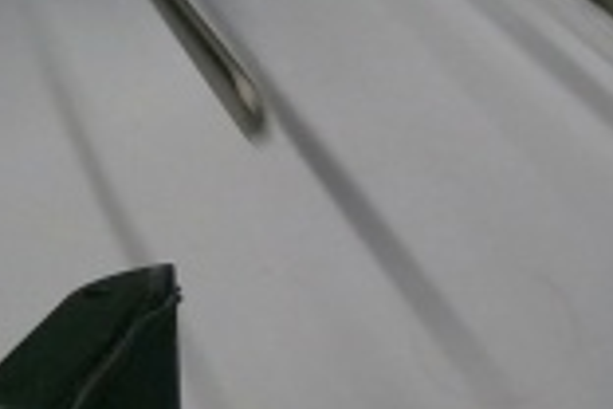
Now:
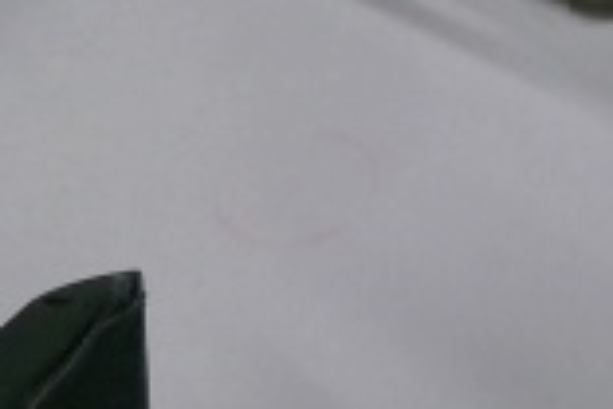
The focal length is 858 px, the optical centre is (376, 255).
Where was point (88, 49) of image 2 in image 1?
[304, 100]
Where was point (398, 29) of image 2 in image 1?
out of view
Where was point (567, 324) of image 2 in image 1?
out of view
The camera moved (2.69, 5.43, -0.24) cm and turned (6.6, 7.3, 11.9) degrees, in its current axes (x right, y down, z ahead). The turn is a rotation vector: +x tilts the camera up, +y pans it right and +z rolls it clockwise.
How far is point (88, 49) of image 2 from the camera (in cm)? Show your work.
In image 1: (304, 100)
Lens distortion: small
Without the rotation = (304, 100) rotated by (-6.6, -7.3, -11.9) degrees = (174, 227)
Shift in y = 227 − 49 = 178 px
Pixels from centre = 227 − 255 = -28 px
Depth = (focal length × move down − pixels from centre × move ahead) ÷ shift = (858 × 5.43 − (-28) × (-0.24)) ÷ 178 = (4658.94 − 6.72) ÷ 178 = 4652.22 ÷ 178 = 26.1 cm
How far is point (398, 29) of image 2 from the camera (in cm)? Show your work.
In image 1: out of view, so can't triangulate
Depth ≈ 24.5 cm
